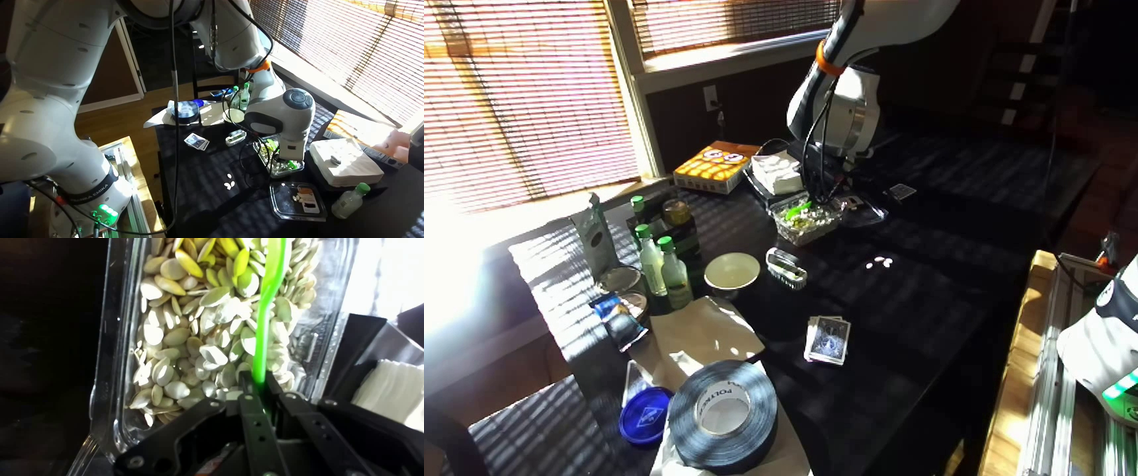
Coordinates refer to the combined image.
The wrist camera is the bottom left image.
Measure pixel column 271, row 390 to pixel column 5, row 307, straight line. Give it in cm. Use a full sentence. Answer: The distance separating pixel column 271, row 390 and pixel column 5, row 307 is roughly 17.4 cm.
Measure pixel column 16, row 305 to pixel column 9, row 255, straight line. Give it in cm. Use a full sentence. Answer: The distance separating pixel column 16, row 305 and pixel column 9, row 255 is roughly 3.0 cm.
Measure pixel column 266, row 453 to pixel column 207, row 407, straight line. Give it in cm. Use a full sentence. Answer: The distance separating pixel column 266, row 453 and pixel column 207, row 407 is roughly 4.4 cm.
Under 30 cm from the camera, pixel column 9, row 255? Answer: yes
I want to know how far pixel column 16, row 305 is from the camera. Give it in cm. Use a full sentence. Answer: The range from the camera to pixel column 16, row 305 is 15.7 cm.
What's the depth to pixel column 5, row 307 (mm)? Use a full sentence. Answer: Pixel column 5, row 307 sits 155 mm from the camera.
